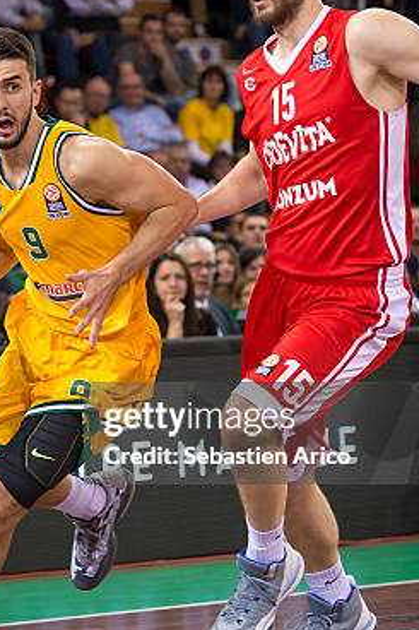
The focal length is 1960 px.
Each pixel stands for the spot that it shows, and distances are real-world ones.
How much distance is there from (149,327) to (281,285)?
540mm

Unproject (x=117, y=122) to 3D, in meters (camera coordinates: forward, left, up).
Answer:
(14.42, 0.68, 1.42)

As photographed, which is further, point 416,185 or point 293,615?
point 416,185

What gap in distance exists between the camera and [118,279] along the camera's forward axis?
6.17m

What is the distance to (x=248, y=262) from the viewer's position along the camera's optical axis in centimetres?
1192

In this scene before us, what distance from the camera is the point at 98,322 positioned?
6.18 m

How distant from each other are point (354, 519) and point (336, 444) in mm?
468

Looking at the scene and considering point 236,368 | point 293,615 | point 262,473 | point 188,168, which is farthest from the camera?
point 188,168

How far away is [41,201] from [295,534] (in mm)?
1377

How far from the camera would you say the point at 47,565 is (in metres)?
9.56

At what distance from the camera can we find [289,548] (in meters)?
6.62

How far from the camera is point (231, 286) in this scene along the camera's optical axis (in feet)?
38.5

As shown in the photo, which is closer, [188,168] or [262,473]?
[262,473]

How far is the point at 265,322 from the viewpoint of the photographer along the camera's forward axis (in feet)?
21.1

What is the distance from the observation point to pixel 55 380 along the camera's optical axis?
6.38m

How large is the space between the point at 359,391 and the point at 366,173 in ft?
13.0

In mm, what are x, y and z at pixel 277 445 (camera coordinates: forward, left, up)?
(6075, -211, -404)

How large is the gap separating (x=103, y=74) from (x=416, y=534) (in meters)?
5.88

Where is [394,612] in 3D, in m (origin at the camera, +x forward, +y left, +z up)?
(7.93, -0.74, -1.19)

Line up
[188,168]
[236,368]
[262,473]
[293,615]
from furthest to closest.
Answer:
[188,168] > [236,368] > [293,615] > [262,473]

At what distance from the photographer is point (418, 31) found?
5982mm

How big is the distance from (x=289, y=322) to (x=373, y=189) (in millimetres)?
521
